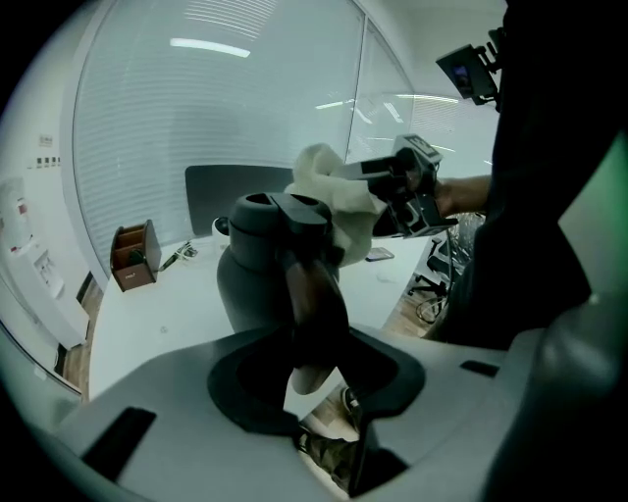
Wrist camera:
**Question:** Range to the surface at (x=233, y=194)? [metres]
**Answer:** 0.484 metres

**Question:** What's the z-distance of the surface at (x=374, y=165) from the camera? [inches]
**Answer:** 6.3 inches

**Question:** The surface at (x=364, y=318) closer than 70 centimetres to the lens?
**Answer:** Yes

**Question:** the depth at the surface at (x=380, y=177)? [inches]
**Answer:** 6.3 inches

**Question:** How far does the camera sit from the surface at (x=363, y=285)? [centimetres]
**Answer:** 37.2 centimetres

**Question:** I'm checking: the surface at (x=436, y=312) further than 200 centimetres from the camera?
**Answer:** No

